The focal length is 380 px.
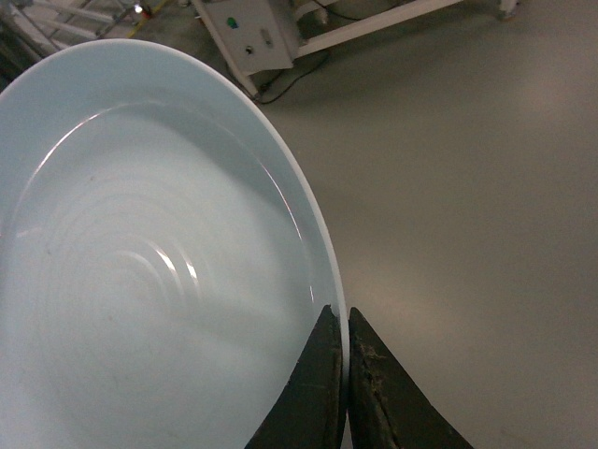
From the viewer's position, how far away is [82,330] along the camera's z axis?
14.1 centimetres

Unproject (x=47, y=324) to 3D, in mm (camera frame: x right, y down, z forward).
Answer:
(-101, 36, 146)

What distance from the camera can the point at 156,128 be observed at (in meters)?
0.130

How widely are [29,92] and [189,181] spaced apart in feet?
0.212

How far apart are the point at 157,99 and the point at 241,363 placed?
0.300 ft

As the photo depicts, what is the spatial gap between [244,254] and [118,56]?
75 mm

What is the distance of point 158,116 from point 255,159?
1.69 inches

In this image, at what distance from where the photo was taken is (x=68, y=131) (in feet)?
0.471

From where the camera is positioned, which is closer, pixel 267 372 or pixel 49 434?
pixel 267 372

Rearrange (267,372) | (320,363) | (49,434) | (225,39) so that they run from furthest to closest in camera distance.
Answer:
(225,39) > (49,434) > (267,372) > (320,363)

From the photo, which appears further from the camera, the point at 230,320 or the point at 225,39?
the point at 225,39

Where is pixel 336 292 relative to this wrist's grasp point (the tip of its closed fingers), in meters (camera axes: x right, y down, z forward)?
(-0.001, -0.009, -0.011)

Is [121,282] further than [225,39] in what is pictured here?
No

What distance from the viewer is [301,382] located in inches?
2.83

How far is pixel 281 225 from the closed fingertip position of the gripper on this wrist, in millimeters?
32

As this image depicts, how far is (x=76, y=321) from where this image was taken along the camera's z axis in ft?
0.466

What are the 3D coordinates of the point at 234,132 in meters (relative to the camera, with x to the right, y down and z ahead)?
(-0.022, -0.031, 0.114)

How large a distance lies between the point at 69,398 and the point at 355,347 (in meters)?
0.122

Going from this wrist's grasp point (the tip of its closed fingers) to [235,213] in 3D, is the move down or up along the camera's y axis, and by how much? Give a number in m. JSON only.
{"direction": "up", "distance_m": 0.029}

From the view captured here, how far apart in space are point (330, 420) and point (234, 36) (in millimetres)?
1597

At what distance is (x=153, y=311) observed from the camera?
0.129 meters

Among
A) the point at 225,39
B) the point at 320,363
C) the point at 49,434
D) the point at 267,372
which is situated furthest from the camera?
the point at 225,39

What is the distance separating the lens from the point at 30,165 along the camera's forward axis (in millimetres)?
148

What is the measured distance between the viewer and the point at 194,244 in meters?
0.126

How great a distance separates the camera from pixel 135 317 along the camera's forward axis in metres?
0.132

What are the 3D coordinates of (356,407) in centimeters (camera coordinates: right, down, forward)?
(1.1, 3.7, 8.0)

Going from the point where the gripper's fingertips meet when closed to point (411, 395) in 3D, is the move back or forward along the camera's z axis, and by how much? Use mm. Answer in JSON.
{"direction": "back", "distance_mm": 33}
